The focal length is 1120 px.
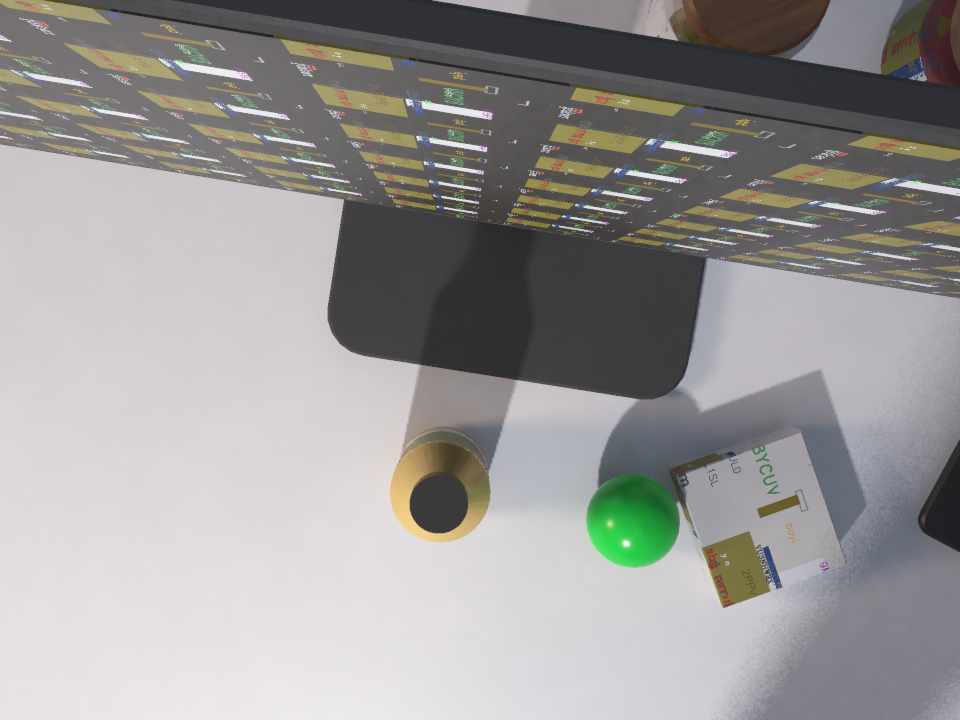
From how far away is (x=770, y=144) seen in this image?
215 millimetres

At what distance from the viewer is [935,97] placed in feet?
0.600

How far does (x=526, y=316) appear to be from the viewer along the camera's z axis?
672 millimetres

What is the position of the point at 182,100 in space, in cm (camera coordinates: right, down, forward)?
(-7.5, -6.6, 28.3)

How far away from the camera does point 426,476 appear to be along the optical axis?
576 mm

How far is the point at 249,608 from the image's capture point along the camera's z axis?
2.260ft

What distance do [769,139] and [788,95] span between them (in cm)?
2.8

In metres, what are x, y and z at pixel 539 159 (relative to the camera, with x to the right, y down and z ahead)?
(0.015, -0.051, 0.287)

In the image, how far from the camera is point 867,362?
27.02 inches

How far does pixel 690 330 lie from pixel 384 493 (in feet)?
0.691

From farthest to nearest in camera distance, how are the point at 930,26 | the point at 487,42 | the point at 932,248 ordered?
1. the point at 930,26
2. the point at 932,248
3. the point at 487,42

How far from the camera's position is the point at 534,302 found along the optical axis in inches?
26.44

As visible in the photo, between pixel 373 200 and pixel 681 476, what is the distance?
0.872 feet

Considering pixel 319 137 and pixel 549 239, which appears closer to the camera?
pixel 319 137

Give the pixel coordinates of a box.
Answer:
[757,516]

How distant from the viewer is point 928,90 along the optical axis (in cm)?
18.3

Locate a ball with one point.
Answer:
(633,521)

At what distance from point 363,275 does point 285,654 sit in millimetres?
239

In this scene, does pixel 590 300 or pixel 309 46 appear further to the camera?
pixel 590 300
